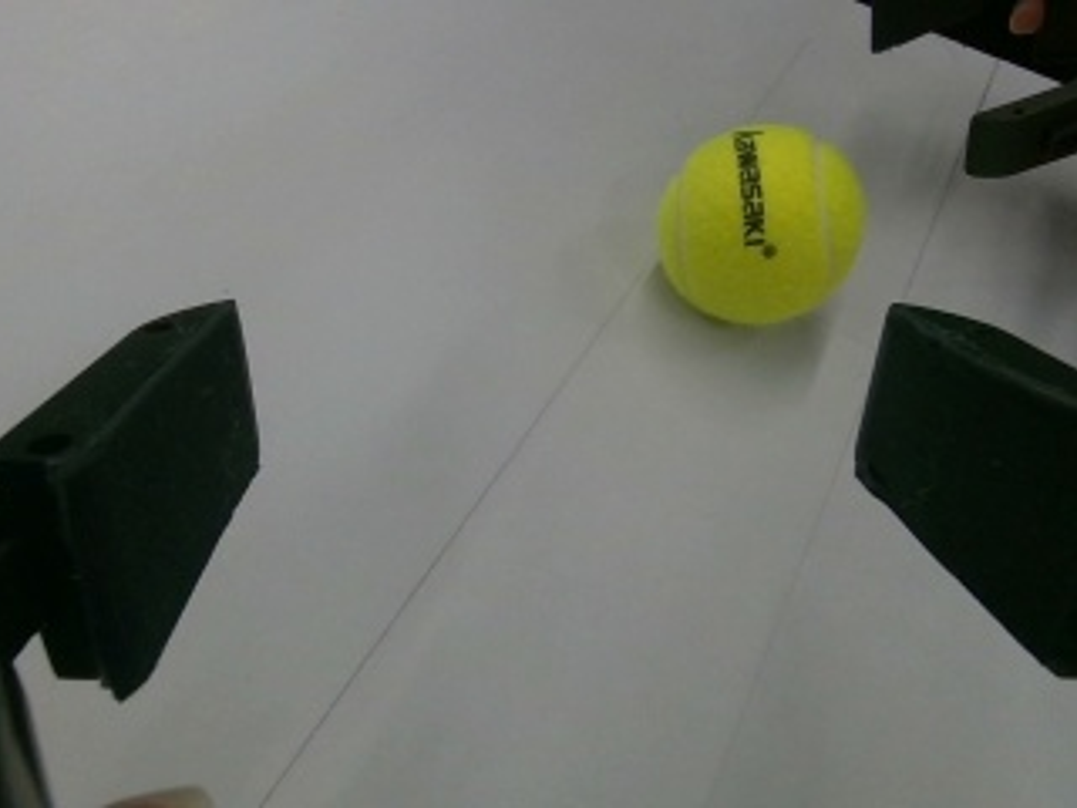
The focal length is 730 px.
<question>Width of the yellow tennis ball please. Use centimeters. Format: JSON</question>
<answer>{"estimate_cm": 6}</answer>
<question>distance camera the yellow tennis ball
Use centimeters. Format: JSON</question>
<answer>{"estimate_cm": 22}</answer>
